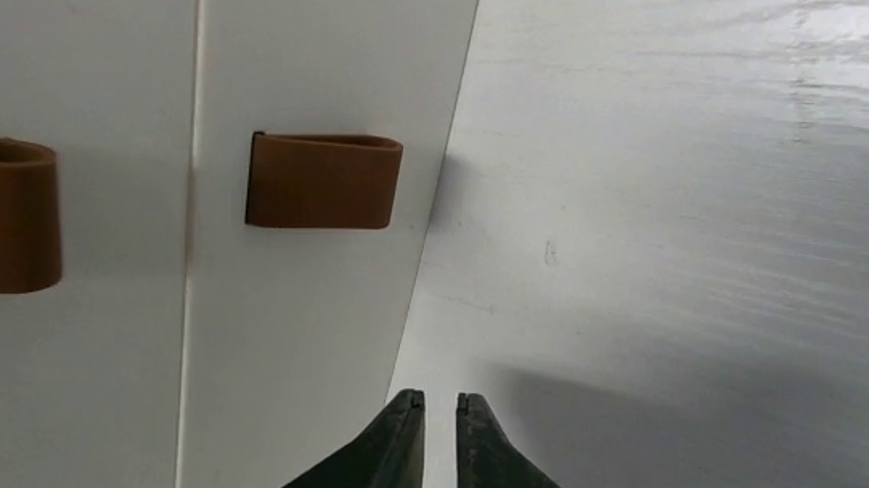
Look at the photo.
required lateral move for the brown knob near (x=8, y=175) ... Left.
